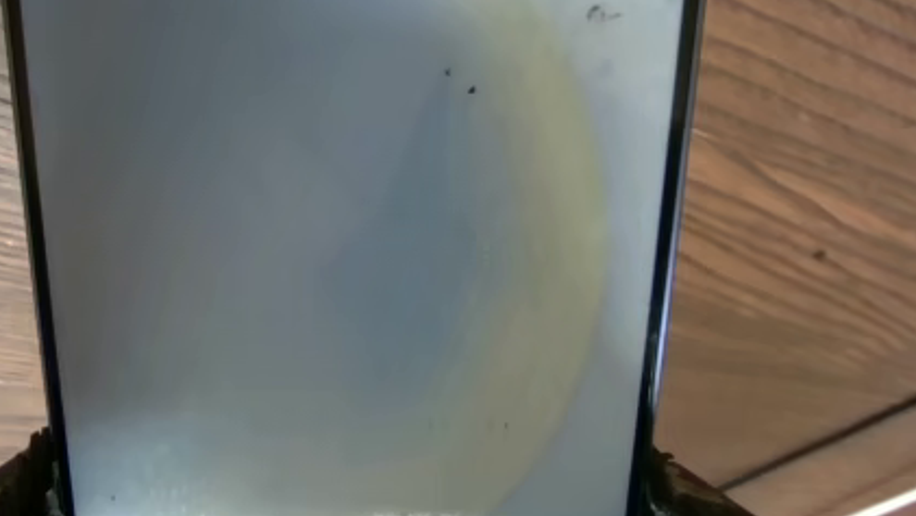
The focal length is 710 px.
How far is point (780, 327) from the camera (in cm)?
27.3
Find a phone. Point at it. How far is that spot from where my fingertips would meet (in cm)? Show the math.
Where the fingertips would meet: at (353, 493), depth ≈ 9.5 cm
Phone: at (351, 42), depth ≈ 6.9 cm
Forward = object depth − fingertip depth = 6.9 − 9.5 = -2.6 cm
Right of the fingertips ≈ 0.0 cm
Down from the fingertips ≈ -5.3 cm
Distance = √(forward² + right² + down²) = √((-2.6)² + 0.0² + (-5.3)²) = 5.9 cm
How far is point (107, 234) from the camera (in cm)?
7.6
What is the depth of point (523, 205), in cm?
7.6
